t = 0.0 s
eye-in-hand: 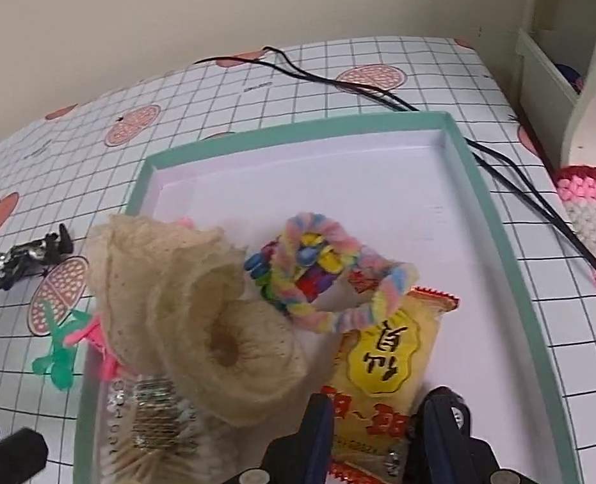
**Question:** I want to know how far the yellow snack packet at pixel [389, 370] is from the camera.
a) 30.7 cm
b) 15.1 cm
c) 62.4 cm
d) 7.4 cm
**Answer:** b

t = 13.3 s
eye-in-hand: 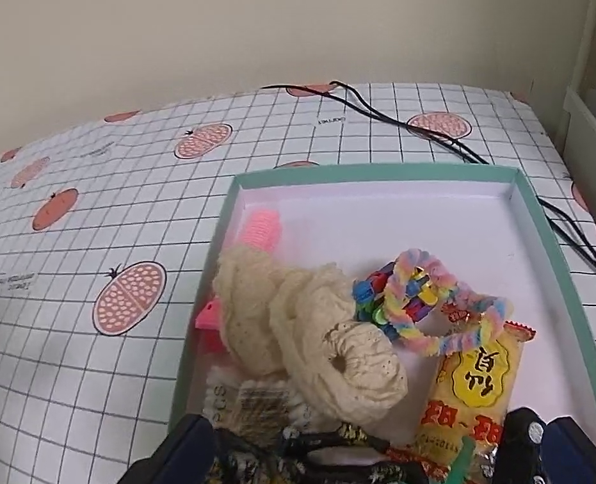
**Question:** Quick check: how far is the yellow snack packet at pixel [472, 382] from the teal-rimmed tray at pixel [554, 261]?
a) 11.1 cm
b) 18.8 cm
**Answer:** a

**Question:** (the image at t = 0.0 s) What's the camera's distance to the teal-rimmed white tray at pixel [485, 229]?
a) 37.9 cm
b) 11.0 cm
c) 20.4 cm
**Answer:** c

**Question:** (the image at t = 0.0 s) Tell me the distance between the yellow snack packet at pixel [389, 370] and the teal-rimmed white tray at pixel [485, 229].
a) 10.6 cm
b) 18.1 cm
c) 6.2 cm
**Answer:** a

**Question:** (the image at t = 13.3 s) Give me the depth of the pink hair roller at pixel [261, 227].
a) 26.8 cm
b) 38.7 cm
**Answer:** a

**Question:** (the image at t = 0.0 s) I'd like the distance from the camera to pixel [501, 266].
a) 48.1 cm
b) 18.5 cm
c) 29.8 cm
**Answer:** b

